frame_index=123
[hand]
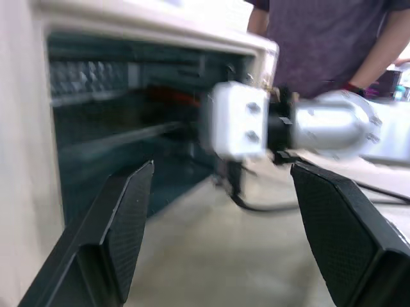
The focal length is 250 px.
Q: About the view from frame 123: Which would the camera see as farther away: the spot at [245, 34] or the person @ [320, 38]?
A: The person @ [320, 38].
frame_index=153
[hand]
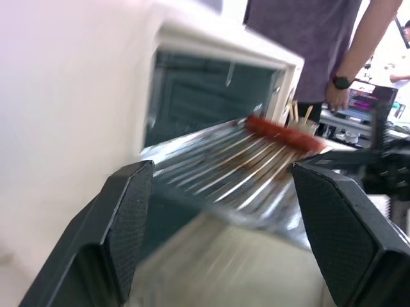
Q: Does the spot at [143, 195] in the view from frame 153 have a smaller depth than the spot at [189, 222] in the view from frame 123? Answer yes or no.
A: Yes.
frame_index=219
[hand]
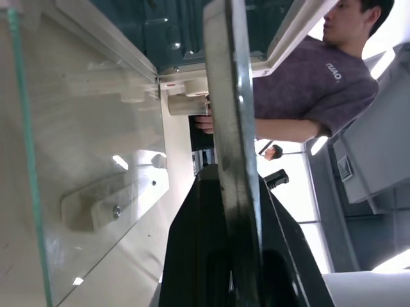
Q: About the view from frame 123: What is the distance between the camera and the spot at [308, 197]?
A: 3.5 inches.
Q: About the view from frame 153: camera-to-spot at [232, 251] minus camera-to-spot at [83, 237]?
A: 7.6 inches.
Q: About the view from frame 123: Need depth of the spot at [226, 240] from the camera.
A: 10.1 inches.
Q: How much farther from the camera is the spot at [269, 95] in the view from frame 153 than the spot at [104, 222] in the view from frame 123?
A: 13.6 inches.
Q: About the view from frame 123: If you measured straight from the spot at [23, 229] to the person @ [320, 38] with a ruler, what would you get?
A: 40.2 inches.
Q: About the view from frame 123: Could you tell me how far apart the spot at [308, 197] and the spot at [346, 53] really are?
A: 39.2 inches.
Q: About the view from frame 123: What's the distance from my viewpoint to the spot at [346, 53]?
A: 34.8 inches.
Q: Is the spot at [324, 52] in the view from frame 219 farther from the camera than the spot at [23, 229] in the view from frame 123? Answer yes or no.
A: Yes.
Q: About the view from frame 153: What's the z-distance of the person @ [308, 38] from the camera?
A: 34.6 inches.
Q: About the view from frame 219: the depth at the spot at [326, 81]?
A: 34.2 inches.
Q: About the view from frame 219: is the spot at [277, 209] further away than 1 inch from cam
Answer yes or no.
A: Yes.
